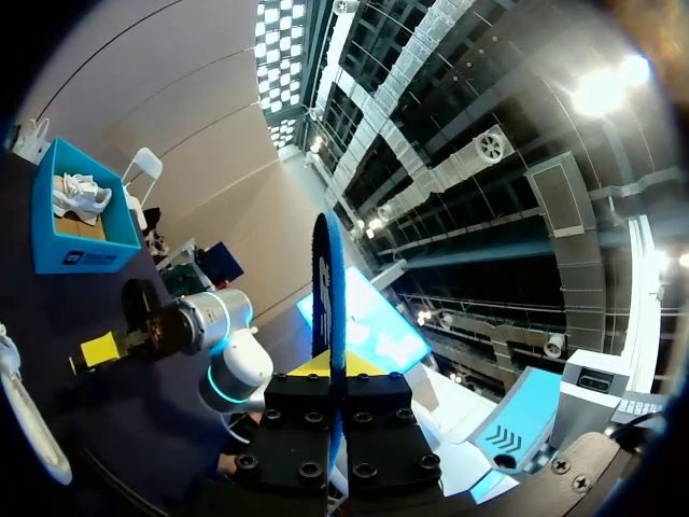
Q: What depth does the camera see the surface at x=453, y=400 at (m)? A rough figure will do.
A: 2.49 m
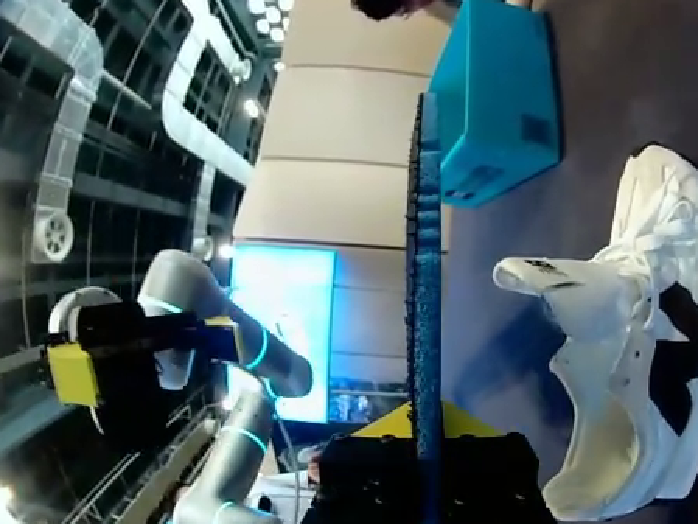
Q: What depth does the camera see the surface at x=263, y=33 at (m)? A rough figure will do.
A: 5.00 m
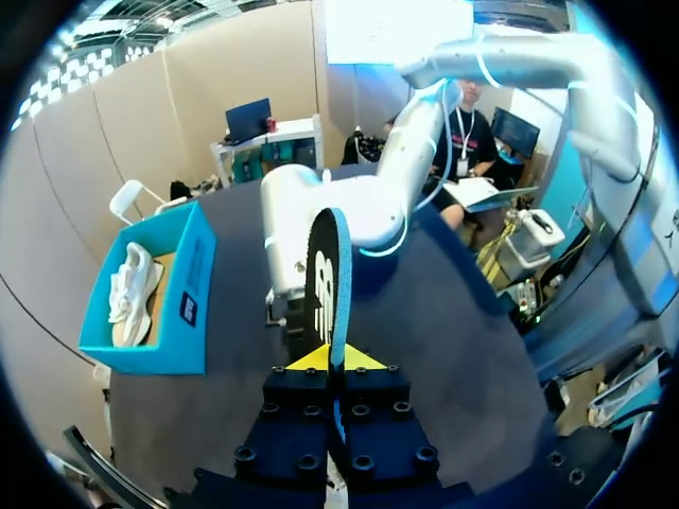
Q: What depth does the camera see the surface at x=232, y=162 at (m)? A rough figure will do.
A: 1.49 m
